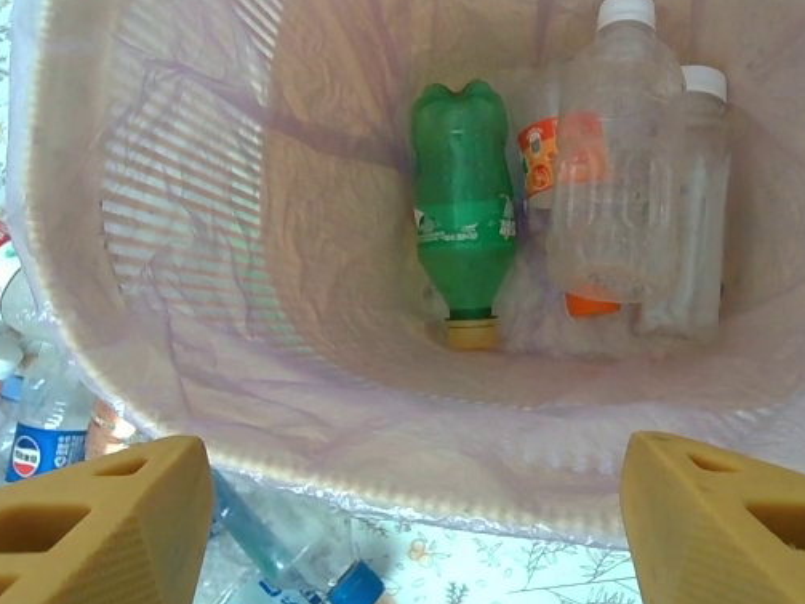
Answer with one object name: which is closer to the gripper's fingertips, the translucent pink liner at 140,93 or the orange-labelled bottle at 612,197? The translucent pink liner.
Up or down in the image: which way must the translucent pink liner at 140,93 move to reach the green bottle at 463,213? Down.
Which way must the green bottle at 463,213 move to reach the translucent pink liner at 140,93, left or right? Left.
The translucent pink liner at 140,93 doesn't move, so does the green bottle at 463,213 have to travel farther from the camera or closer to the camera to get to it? Closer.
